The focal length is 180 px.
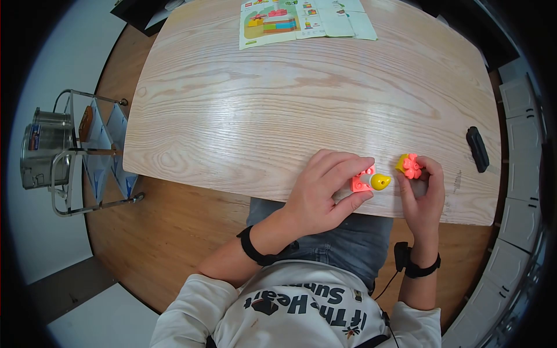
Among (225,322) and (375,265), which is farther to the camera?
(375,265)

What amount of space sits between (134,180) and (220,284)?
126.7cm

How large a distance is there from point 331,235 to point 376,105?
324 millimetres

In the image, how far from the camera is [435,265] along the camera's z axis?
21.8cm

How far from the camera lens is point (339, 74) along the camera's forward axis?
0.264 m

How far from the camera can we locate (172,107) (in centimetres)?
31.9

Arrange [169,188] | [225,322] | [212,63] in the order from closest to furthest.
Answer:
[225,322] < [212,63] < [169,188]

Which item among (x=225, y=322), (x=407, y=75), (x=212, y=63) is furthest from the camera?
(x=212, y=63)

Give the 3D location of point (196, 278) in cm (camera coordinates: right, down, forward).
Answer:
(-15.5, 17.4, 26.8)

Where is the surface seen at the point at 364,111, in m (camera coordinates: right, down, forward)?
(0.143, -0.124, 0.266)

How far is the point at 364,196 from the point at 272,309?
0.209 metres

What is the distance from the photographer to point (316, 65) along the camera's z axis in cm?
26.8

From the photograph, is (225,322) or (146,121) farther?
(146,121)

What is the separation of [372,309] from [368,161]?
257 mm

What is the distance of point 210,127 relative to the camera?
308mm

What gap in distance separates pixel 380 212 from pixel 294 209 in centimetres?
15.9

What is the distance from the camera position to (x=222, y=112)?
0.990ft

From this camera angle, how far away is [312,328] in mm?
190

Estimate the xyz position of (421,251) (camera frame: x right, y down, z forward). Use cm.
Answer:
(25.2, 12.2, 23.0)

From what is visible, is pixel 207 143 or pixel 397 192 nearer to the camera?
pixel 397 192

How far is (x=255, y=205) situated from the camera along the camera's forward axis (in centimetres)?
45.8

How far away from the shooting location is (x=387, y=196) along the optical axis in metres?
0.272

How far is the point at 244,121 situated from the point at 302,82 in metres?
0.123
